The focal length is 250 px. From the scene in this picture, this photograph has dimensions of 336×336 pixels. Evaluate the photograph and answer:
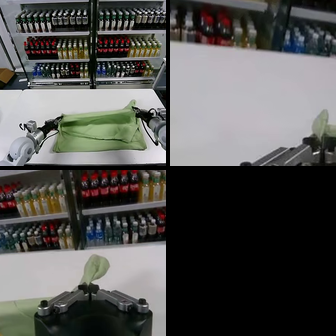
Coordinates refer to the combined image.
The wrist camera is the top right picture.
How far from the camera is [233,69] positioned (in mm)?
445

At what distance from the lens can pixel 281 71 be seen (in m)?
0.466

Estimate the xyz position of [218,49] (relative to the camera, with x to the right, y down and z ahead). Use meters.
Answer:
(-0.062, -0.064, 0.493)

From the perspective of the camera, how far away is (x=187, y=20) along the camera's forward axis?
121.5 cm

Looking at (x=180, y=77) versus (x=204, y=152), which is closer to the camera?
(x=204, y=152)

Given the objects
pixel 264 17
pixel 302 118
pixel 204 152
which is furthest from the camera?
pixel 264 17

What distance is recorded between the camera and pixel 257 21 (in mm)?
1328

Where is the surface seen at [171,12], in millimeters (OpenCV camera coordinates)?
(-370, -331, 1262)

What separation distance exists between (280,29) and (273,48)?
0.102m

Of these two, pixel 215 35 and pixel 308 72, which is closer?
pixel 308 72

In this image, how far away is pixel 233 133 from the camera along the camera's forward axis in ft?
1.036

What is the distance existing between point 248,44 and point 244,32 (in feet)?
0.221

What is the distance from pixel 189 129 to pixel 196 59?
0.167 m

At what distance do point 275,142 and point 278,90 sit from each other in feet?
0.391

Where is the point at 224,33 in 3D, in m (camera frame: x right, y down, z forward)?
(-0.127, -0.235, 1.232)

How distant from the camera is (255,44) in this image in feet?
4.281

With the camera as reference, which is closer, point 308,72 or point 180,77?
point 180,77

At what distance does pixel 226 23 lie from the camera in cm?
122.7

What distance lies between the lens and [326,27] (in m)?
1.544

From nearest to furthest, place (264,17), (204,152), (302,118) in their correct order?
1. (204,152)
2. (302,118)
3. (264,17)

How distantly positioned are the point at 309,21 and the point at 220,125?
132.6 centimetres

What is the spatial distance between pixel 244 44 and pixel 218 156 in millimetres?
1048

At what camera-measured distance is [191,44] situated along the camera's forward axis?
1.597 feet
